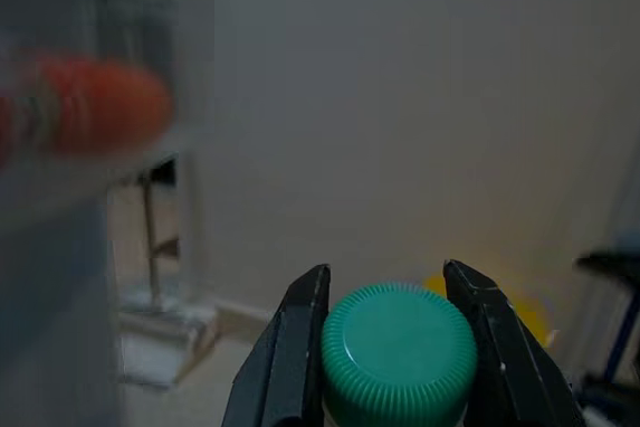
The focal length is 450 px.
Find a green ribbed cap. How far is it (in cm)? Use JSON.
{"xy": [398, 342], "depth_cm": 7.5}
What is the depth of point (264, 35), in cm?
86.2
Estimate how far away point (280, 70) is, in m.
0.873
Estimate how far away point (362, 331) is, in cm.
7.7
